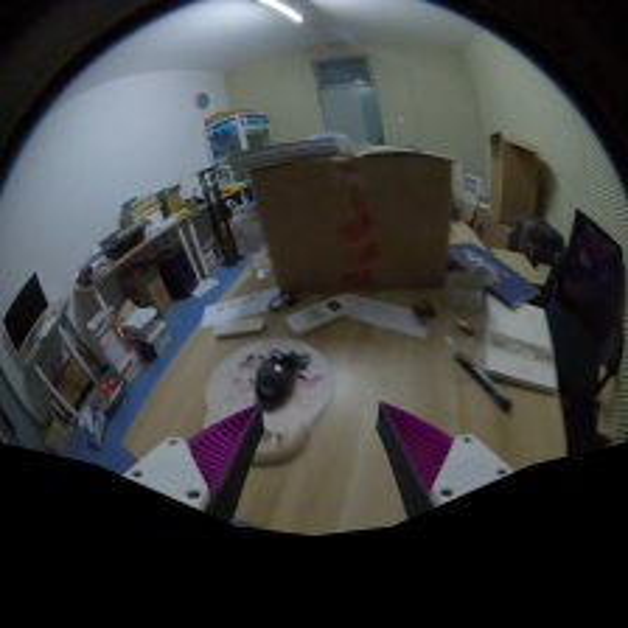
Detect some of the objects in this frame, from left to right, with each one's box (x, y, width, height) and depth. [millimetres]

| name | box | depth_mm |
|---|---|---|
| cardboard box | [121, 264, 50, 50] | 1826 |
| cardboard box | [121, 193, 42, 34] | 1852 |
| cardboard box | [160, 185, 22, 31] | 2093 |
| white paper sheet | [202, 289, 78, 39] | 610 |
| white remote control | [213, 317, 53, 22] | 539 |
| cardboard box | [252, 151, 199, 141] | 473 |
| black computer mouse | [255, 356, 42, 56] | 372 |
| white remote control | [286, 297, 62, 39] | 515 |
| white paper sheet | [342, 294, 87, 45] | 530 |
| black pen | [446, 336, 64, 76] | 348 |
| blue book | [449, 244, 89, 64] | 464 |
| cardboard box | [474, 210, 39, 40] | 1778 |

